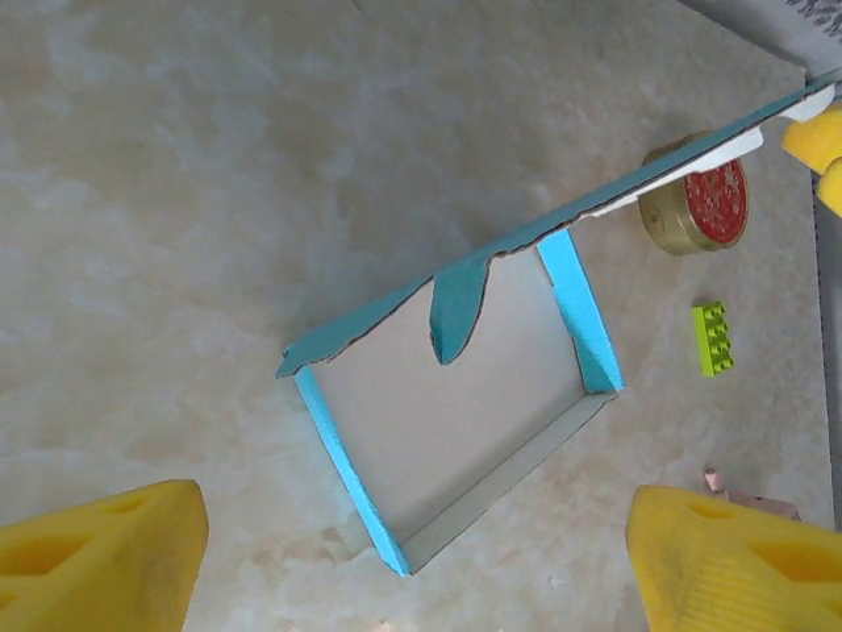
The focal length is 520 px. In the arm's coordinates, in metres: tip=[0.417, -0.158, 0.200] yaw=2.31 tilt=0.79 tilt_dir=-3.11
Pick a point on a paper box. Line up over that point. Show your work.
Paper box: pixel (454, 421)
Going straight down, the gripper lands at: (205, 428)
Gap right in the picture ≈ 0.147 m
Gap up in the picture ≈ -0.002 m
Picture right, in the arm's axes = (cos(yaw), sin(yaw)) = (cos(2.31), sin(2.31)) = (-0.674, 0.739)
Picture up, in the arm's axes = (-sin(yaw), cos(yaw)) = (-0.739, -0.674)
Move = gap right · picture right + gap up · picture up = 0.147 · (-0.674, 0.739) + (-0.002) · (-0.739, -0.674) = (-0.098, 0.110) m
Goal = tip + move = (0.417, -0.158) + (-0.098, 0.110) = (0.319, -0.048) m
Distance to move = √((-0.098)² + 0.110²) = 0.147 m
Already lined up (within 0.02 m)? 0.147 ≥ 0.02, so no
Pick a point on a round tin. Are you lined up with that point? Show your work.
Round tin: pixel (697, 204)
Going straight down, the gripper lands at: (205, 428)
Gap right in the picture ≈ 0.350 m
Gap up in the picture ≈ 0.161 m
Picture right, in the arm's axes = (cos(yaw), sin(yaw)) = (cos(2.31), sin(2.31)) = (-0.674, 0.739)
Picture up, in the arm's axes = (-sin(yaw), cos(yaw)) = (-0.739, -0.674)
Move = gap right · picture right + gap up · picture up = 0.350 · (-0.674, 0.739) + 0.161 · (-0.739, -0.674) = (-0.355, 0.150) m
Goal = tip + move = (0.417, -0.158) + (-0.355, 0.150) = (0.062, -0.008) m
Distance to move = √((-0.355)² + 0.150²) = 0.385 m
Lined up (within 0.02 m)? 0.385 ≥ 0.02, so no
